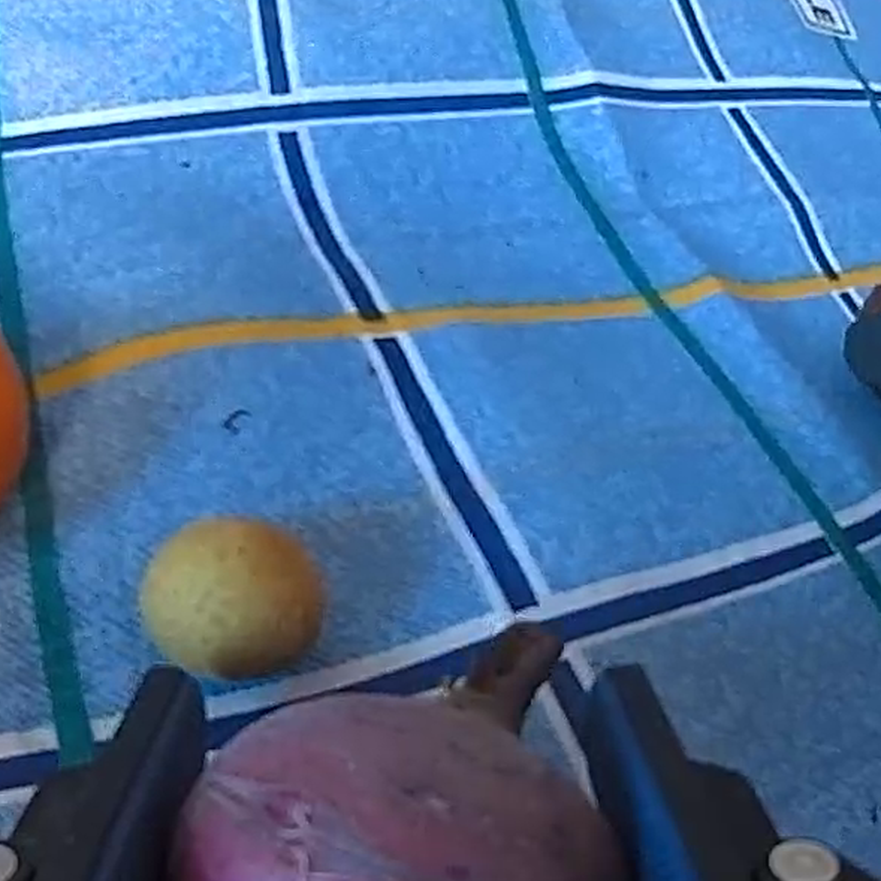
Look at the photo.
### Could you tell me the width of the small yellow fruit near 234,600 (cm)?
2.7

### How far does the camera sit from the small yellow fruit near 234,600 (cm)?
13.0

